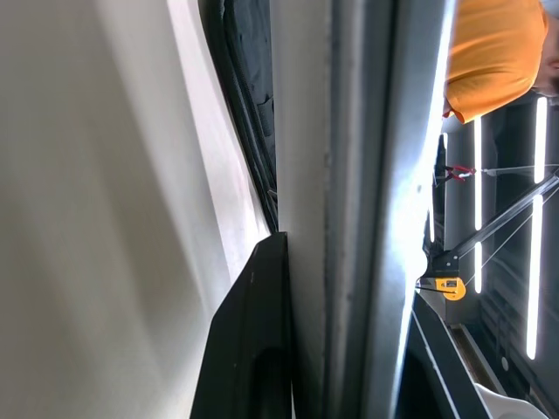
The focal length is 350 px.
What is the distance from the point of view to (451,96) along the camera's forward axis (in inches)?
38.63

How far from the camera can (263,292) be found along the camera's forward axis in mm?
66

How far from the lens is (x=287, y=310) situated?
0.208 ft

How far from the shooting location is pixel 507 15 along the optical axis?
3.059ft

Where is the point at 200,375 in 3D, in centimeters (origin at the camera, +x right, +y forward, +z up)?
(-1.3, 5.8, -2.9)

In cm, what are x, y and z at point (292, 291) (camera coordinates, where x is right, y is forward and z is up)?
(0.3, 6.9, -1.7)

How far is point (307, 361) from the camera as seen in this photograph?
0.061 metres

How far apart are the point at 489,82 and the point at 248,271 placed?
1145 mm

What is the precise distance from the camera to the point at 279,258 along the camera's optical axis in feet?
0.239

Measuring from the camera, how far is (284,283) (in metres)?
0.068

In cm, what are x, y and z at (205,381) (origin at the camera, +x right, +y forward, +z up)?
(-1.2, 5.7, -2.9)

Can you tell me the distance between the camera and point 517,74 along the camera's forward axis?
96.3cm

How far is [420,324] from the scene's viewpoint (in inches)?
2.57
